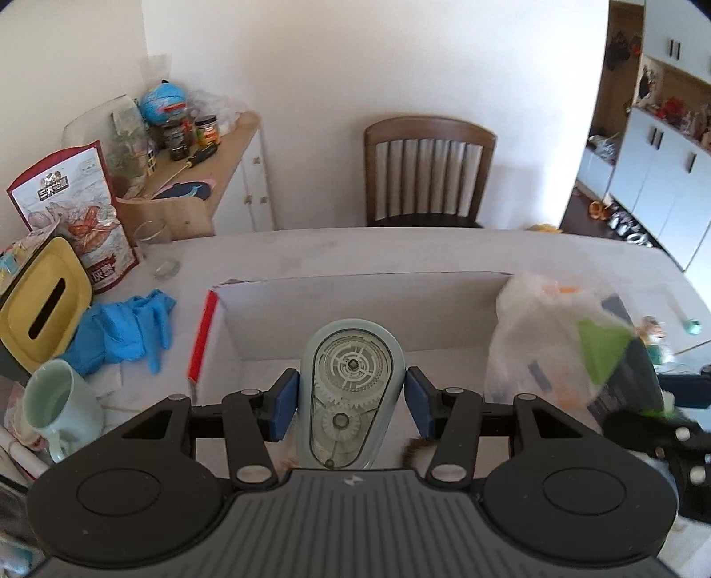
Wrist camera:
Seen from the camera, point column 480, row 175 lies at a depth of 105.0 centimeters.
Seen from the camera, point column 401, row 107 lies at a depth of 96.3 centimeters.
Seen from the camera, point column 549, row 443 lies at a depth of 6.2 centimeters.
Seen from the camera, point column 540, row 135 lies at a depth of 103.9 centimeters.
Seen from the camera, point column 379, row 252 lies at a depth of 48.4 centimeters.
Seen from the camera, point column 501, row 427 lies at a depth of 8.9 centimeters.
